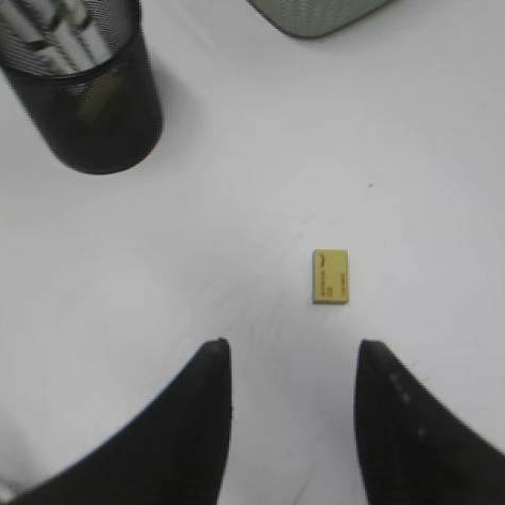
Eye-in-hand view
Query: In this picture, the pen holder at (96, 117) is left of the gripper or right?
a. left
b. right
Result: a
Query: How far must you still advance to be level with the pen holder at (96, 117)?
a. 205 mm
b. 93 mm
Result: a
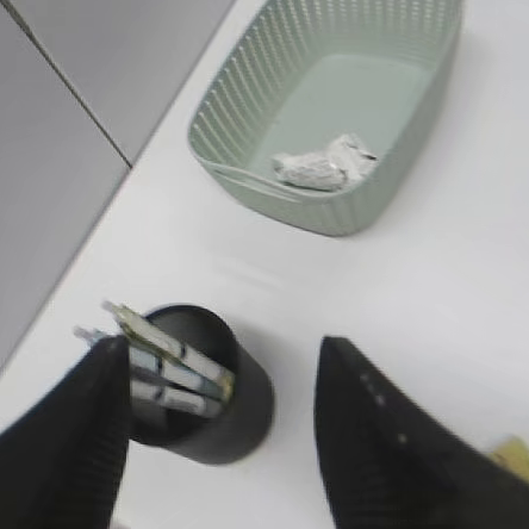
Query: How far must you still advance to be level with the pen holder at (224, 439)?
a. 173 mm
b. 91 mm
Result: a
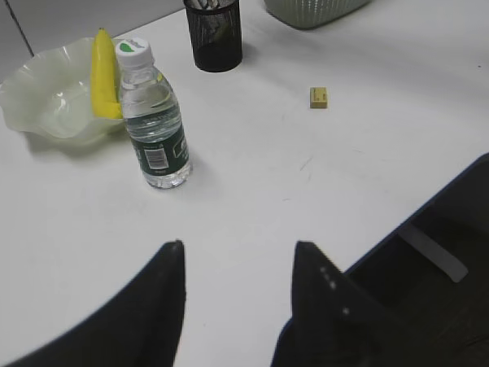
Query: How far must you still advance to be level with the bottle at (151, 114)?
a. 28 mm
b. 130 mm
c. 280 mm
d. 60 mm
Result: c
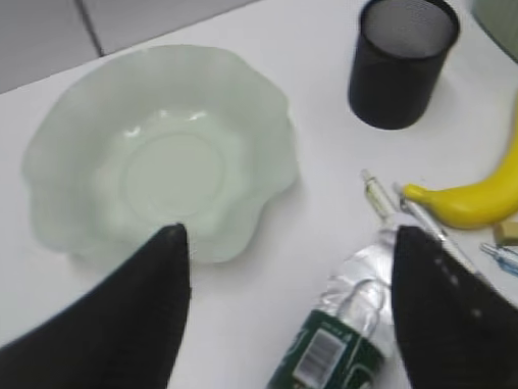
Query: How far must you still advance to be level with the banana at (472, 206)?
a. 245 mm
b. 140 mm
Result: a
